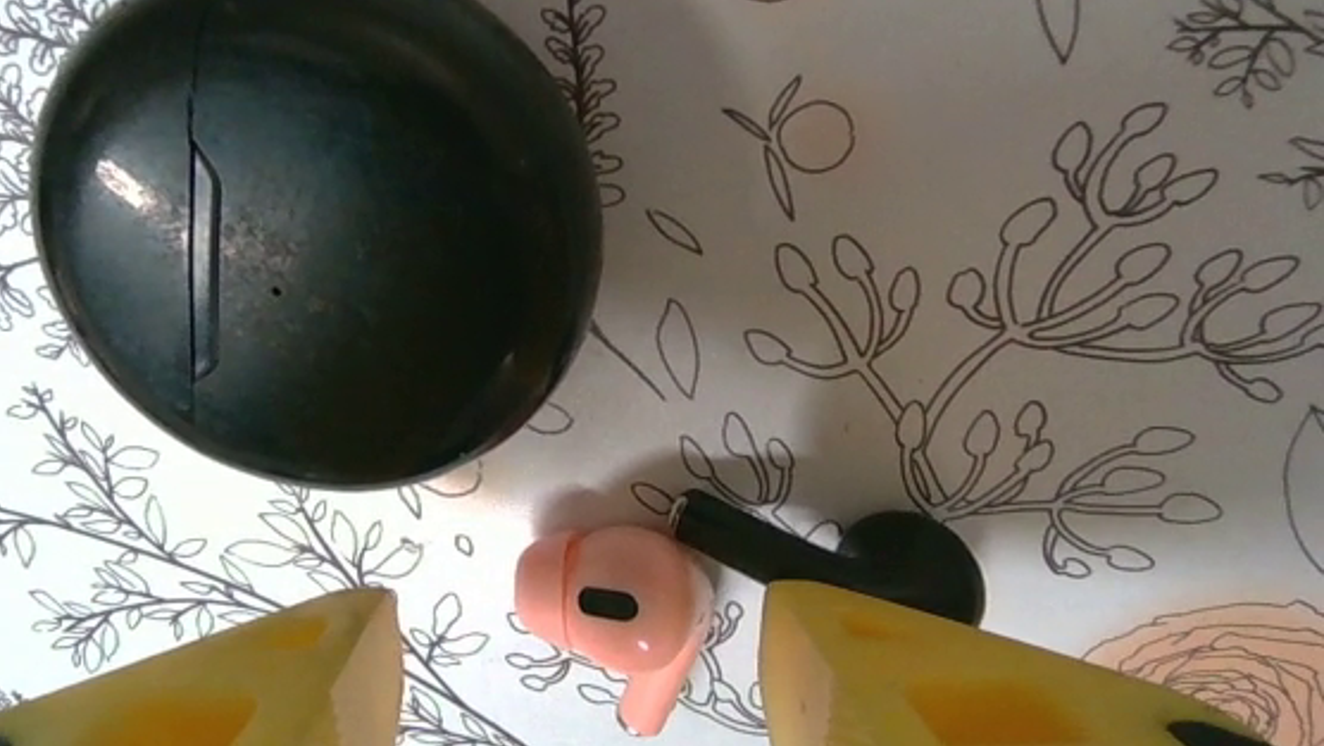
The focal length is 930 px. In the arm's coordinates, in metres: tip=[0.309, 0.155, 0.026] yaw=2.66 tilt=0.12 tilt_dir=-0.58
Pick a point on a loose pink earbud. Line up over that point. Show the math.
Loose pink earbud: pixel (610, 608)
Going straight down, the gripper lands at: (586, 584)
Error right in the image ≈ 0.003 m
Error up in the image ≈ -0.002 m
Image right, in the arm's axes = (cos(yaw), sin(yaw)) = (cos(2.66), sin(2.66)) = (-0.886, 0.463)
Image up, in the arm's axes = (-sin(yaw), cos(yaw)) = (-0.463, -0.886)
Move = error right × image right + error up × image up = 0.003 × (-0.886, 0.463) + (-0.002) × (-0.463, -0.886) = (-0.002, 0.003) m
Goal = tip + move = (0.309, 0.155) + (-0.002, 0.003) = (0.307, 0.158) m
Distance to move = √((-0.002)² + 0.003²) = 0.004 m
Already lined up (within 0.02 m)? 0.004 < 0.02, so yes
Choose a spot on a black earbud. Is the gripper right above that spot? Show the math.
Black earbud: pixel (848, 551)
Going straight down, the gripper lands at: (586, 584)
Error right in the image ≈ 0.029 m
Error up in the image ≈ 0.001 m
Image right, in the arm's axes = (cos(yaw), sin(yaw)) = (cos(2.66), sin(2.66)) = (-0.886, 0.463)
Image up, in the arm's axes = (-sin(yaw), cos(yaw)) = (-0.463, -0.886)
Move = error right × image right + error up × image up = 0.029 × (-0.886, 0.463) + 0.001 × (-0.463, -0.886) = (-0.026, 0.013) m
Goal = tip + move = (0.309, 0.155) + (-0.026, 0.013) = (0.283, 0.168) m
Distance to move = √((-0.026)² + 0.013²) = 0.029 m
Lined up (within 0.02 m)? 0.029 ≥ 0.02, so no
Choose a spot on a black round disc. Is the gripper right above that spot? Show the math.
Black round disc: pixel (313, 213)
Going straight down, the gripper lands at: (586, 584)
Error right in the image ≈ -0.020 m
Error up in the image ≈ 0.046 m
Image right, in the arm's axes = (cos(yaw), sin(yaw)) = (cos(2.66), sin(2.66)) = (-0.886, 0.463)
Image up, in the arm's axes = (-sin(yaw), cos(yaw)) = (-0.463, -0.886)
Move = error right × image right + error up × image up = -0.020 × (-0.886, 0.463) + 0.046 × (-0.463, -0.886) = (-0.004, -0.050) m
Goal = tip + move = (0.309, 0.155) + (-0.004, -0.050) = (0.305, 0.105) m
Distance to move = √((-0.004)² + (-0.050)²) = 0.050 m
Lined up (within 0.02 m)? 0.050 ≥ 0.02, so no
